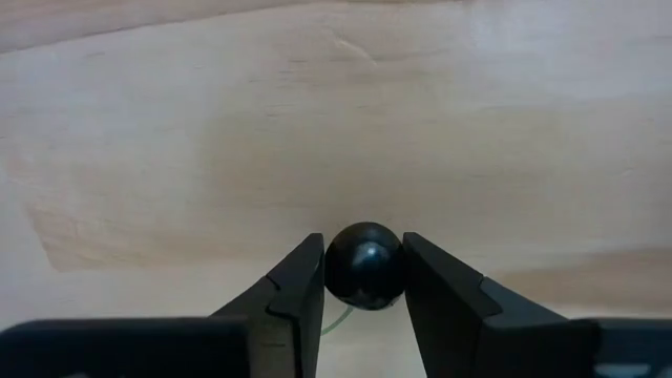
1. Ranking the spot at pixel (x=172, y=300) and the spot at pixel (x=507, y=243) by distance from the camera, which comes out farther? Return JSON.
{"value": "spot at pixel (x=172, y=300)"}
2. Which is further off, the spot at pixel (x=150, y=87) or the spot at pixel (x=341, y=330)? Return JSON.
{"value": "spot at pixel (x=341, y=330)"}
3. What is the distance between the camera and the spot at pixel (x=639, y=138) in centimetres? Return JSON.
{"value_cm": 9.9}
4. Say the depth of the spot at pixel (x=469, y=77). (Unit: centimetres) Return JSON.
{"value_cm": 9.8}
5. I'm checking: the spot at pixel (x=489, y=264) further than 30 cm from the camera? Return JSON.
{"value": false}
